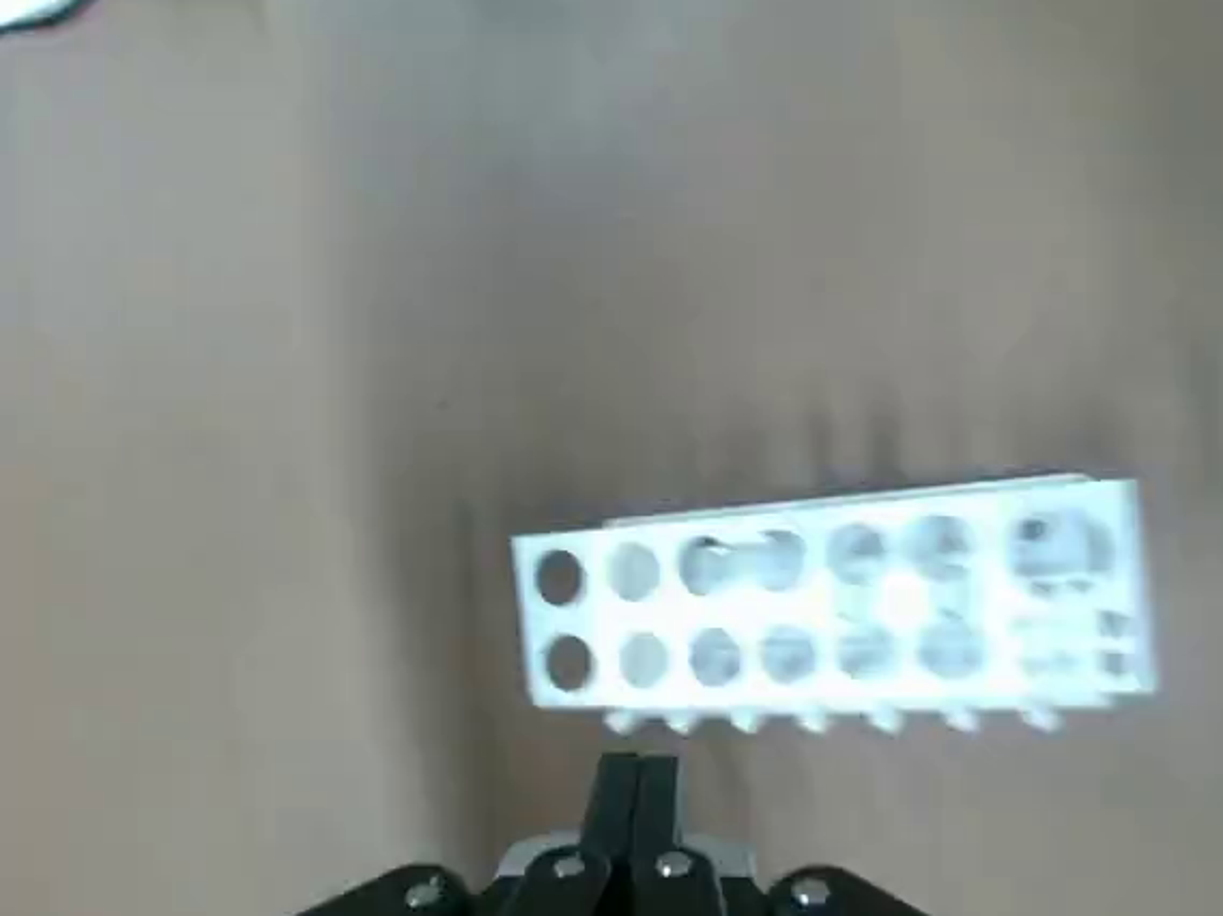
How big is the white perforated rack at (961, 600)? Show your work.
Physical size ≈ 22.2 cm
Edge pixels: (525, 653), (1145, 592)
Size in the image = √((1145 - 525)² + (653 - 592)²) = 623 px
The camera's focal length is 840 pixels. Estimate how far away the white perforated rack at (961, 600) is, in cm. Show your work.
Distance = focal length × physical size / size in the image = 840 × 22.2 / 623 = 29.9 cm
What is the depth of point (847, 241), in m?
0.375
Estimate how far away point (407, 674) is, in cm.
46.2
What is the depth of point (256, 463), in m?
0.488
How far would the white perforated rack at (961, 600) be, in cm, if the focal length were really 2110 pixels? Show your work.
Distance = focal length × physical size / size in the image = 2110 × 22.2 / 623 = 75.2 cm
